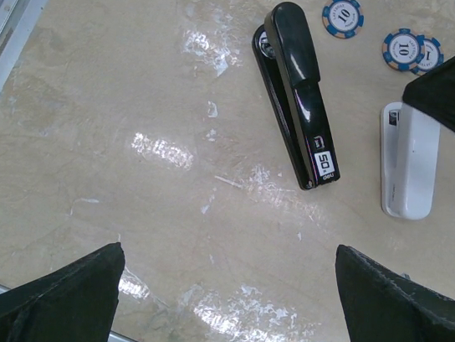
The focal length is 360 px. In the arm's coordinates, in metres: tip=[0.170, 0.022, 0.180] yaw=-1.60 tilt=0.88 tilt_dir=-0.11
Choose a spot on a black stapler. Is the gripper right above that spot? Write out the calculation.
Black stapler: at (283, 49)
Where the gripper would land: (217, 226)
Gap right in the image: about 0.047 m
Gap up in the image: about 0.135 m
Image right, in the arm's axes = (cos(yaw), sin(yaw)) = (cos(-1.60), sin(-1.60)) = (-0.029, -1.000)
Image up, in the arm's axes = (-sin(yaw), cos(yaw)) = (1.000, -0.029)
Move = gap right * image right + gap up * image up = 0.047 * (-0.029, -1.000) + 0.135 * (1.000, -0.029) = (0.134, -0.051) m
New position = tip + move = (0.170, 0.022) + (0.134, -0.051) = (0.304, -0.029) m
Length of the move = sqrt(0.134^2 + (-0.051)^2) = 0.143 m
Lined up (within 0.02 m)? 0.143 >= 0.02, so no
